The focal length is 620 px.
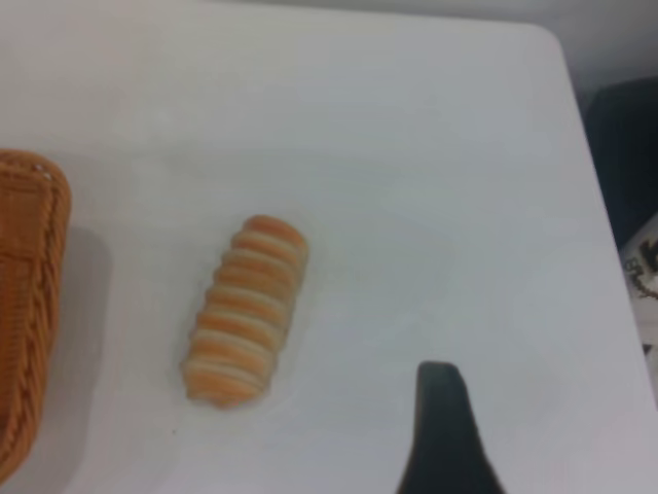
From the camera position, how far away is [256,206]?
0.519 meters

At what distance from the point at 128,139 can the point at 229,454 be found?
0.278m

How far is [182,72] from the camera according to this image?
0.578m

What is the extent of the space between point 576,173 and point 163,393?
401mm

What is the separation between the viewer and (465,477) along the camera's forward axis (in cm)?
8.5

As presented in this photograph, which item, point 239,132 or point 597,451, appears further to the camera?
point 239,132

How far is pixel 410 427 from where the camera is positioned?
44.6 centimetres

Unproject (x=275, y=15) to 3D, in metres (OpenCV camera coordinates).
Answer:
(-0.048, -0.234, 0.624)

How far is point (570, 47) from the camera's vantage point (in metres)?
0.702

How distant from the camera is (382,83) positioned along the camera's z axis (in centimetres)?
59.7

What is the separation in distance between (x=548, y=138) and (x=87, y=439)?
1.520 ft

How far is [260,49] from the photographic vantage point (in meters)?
0.601

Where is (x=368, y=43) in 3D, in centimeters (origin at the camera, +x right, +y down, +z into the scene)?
(4.4, -20.5, 62.0)

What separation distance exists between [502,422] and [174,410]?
0.234 m

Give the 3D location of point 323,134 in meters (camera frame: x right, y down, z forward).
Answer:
(0.000, -0.105, 0.562)

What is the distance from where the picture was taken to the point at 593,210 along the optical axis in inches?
21.73

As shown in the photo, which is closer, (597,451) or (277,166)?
(597,451)

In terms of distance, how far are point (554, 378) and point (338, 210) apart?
213 mm

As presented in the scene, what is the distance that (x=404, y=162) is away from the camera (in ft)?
1.824

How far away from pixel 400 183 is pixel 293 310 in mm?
157

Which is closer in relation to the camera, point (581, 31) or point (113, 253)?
point (113, 253)

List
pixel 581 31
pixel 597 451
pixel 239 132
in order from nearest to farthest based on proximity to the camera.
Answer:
1. pixel 597 451
2. pixel 239 132
3. pixel 581 31

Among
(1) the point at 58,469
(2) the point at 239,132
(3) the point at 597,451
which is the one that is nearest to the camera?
(1) the point at 58,469
